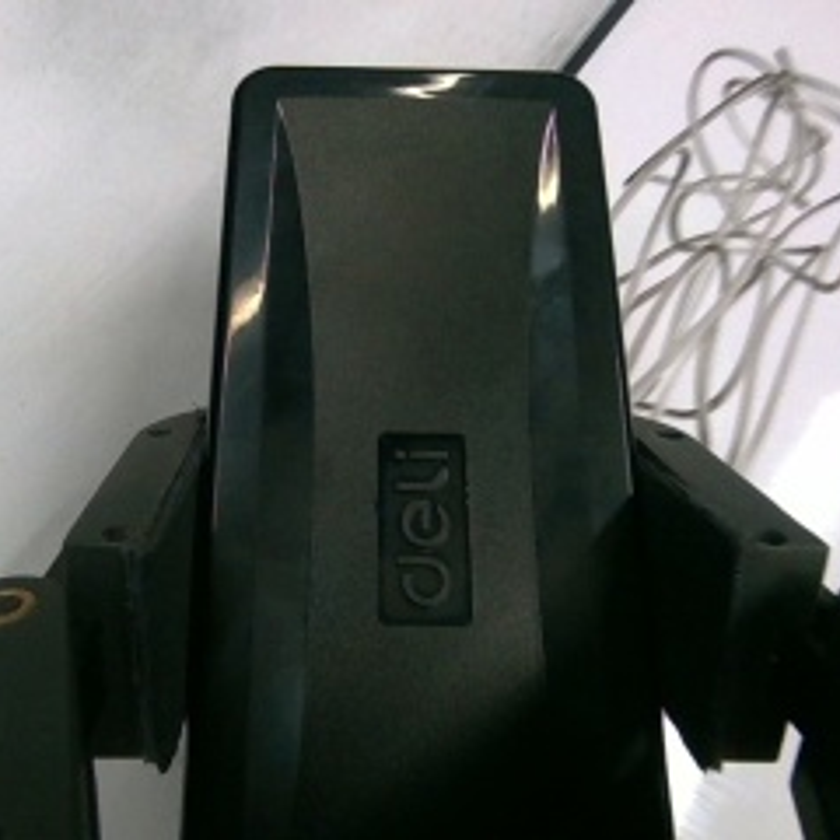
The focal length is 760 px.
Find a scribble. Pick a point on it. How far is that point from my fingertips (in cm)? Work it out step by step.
Where the fingertips would meet: at (404, 470), depth ≈ 11.4 cm
Scribble: at (733, 229), depth ≈ 15.3 cm
Forward = object depth - fingertip depth = 15.3 - 11.4 = 3.9 cm
Right of the fingertips ≈ 7.0 cm
Down from the fingertips ≈ -4.6 cm
Straight-line distance = √(forward² + right² + down²) = √(3.9² + 7.0² + (-4.6)²) = 9.2 cm
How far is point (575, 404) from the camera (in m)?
0.081
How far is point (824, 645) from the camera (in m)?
0.063
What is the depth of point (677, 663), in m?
0.072
